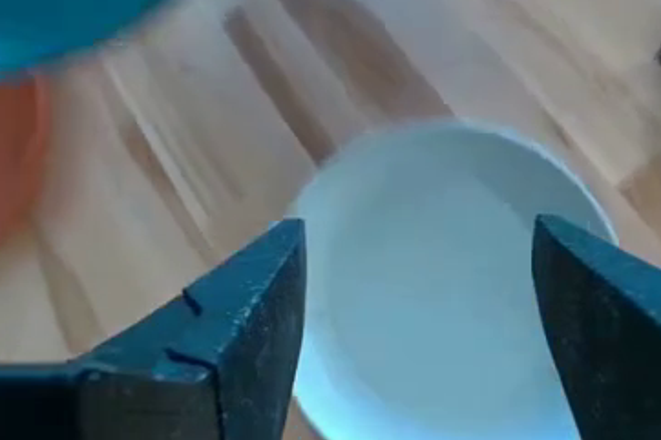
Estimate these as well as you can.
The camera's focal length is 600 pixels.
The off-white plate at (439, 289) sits 24.8 cm from the gripper's fingertips.
